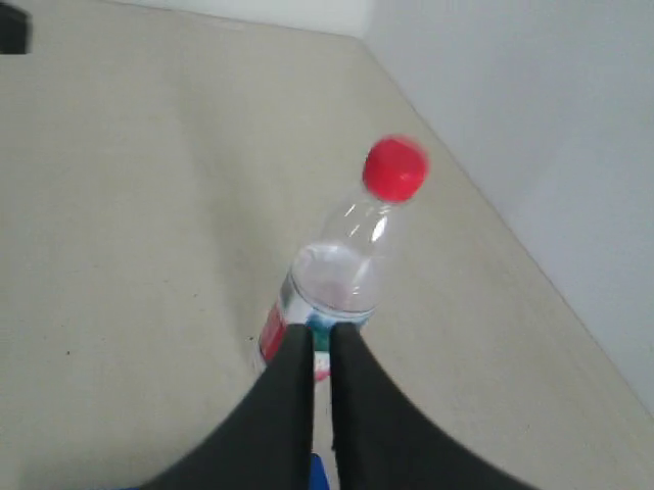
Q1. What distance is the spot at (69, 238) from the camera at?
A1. 43.9 cm

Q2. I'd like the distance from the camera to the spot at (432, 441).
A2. 7.0 cm

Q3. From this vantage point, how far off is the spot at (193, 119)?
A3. 62.0 cm

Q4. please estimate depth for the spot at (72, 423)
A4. 33.9 cm

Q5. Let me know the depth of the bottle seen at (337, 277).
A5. 30.4 cm

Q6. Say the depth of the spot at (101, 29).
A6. 69.0 cm

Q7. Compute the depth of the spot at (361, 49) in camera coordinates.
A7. 95.4 cm

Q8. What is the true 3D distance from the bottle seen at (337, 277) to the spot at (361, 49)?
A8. 74.7 cm

